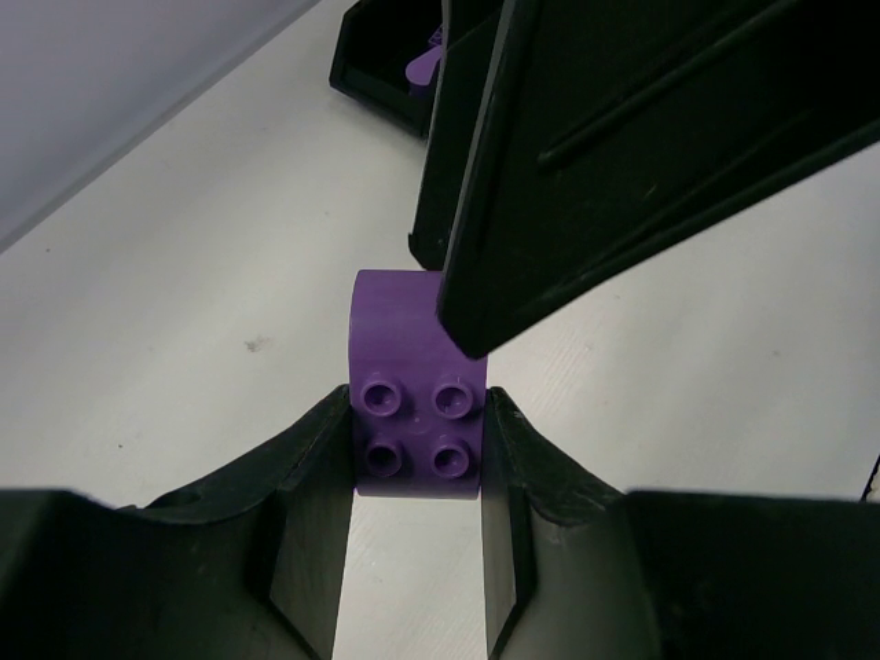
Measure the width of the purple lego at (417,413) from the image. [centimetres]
About 3.1 centimetres.
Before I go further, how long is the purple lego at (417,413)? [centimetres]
5.4 centimetres end to end.
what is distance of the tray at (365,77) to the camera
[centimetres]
Approximately 51.5 centimetres.
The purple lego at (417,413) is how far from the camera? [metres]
That's 0.122 metres.
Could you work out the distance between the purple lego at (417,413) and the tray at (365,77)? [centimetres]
It's about 48.0 centimetres.
